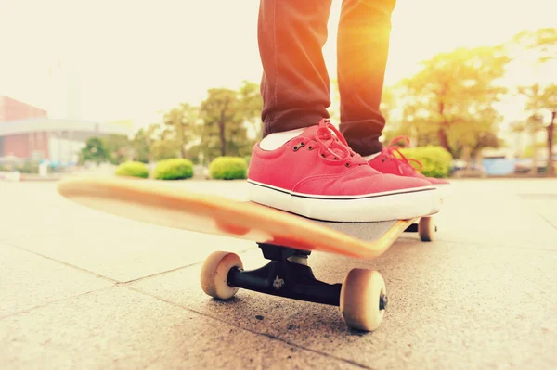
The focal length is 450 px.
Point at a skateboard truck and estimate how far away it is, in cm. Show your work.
Position in the image: (299, 284)
Edge pixels: (204, 265), (386, 302)
Span in pixels = sqrt((386 - 204)^2 + (302 - 265)^2) = 186 px
Real span: about 20.2 cm
Distance from the camera = focal length * real span / span in pixels = 450 * 20.2 / 186 = 48.9 cm
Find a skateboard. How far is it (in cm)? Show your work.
Position in the image: (269, 236)
Edge pixels: (58, 186), (383, 281)
Span in pixels = sqrt((383 - 58)^2 + (281 - 186)^2) = 339 px
Real span: about 31.6 cm
Distance from the camera = focal length * real span / span in pixels = 450 * 31.6 / 339 = 41.9 cm
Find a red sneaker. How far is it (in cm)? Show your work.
Position in the image: (333, 181)
Edge pixels: (250, 162), (437, 205)
Span in pixels = sqrt((437 - 250)^2 + (205 - 162)^2) = 192 px
Real span: about 21.8 cm
Distance from the camera = focal length * real span / span in pixels = 450 * 21.8 / 192 = 51.1 cm
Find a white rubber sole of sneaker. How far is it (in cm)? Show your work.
Position in the image: (350, 204)
Edge pixels: (250, 198), (437, 208)
Span in pixels = sqrt((437 - 250)^2 + (208 - 198)^2) = 187 px
Real span: about 20.5 cm
Distance from the camera = focal length * real span / span in pixels = 450 * 20.5 / 187 = 49.3 cm
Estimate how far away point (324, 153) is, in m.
0.518
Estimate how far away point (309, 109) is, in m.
0.556
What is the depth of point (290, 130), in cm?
55.8
